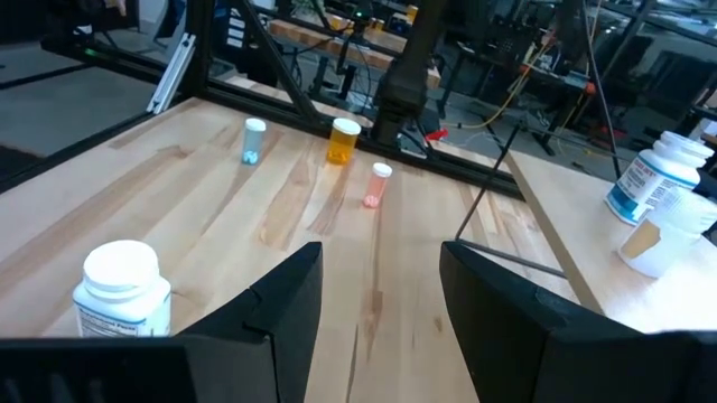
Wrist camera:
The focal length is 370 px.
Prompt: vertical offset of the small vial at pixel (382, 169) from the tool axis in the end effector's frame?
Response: down 8.1 cm

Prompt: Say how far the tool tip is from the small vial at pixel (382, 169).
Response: 40.4 cm

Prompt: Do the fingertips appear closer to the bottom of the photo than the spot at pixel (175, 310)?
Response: no

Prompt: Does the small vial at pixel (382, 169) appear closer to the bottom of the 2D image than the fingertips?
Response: no

